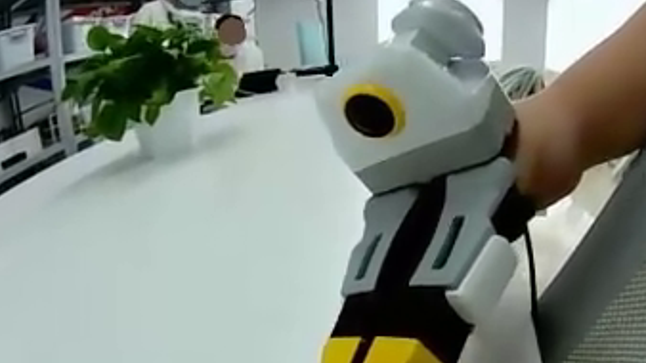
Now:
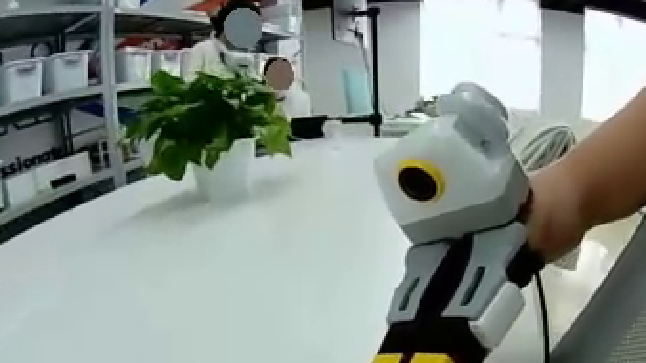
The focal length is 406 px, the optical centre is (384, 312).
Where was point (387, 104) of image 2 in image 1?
[343, 56]
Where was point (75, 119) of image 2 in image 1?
[24, 96]
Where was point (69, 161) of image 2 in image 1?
[19, 139]
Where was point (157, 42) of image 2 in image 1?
[106, 10]
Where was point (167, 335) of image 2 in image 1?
[89, 307]
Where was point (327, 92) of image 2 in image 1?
[281, 47]
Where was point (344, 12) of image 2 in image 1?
out of view
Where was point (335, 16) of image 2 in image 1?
out of view
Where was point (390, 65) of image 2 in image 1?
[347, 20]
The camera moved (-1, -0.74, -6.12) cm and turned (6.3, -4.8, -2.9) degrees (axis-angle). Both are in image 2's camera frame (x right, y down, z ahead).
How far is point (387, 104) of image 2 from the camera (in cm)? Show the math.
Match in image 1: (343, 56)
Lens distortion: too large to triangulate
Estimated depth ≈ 501.8 cm
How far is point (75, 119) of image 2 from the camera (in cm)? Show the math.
Match in image 1: (24, 96)
Lens distortion: too large to triangulate
Estimated depth ≈ 194.0 cm
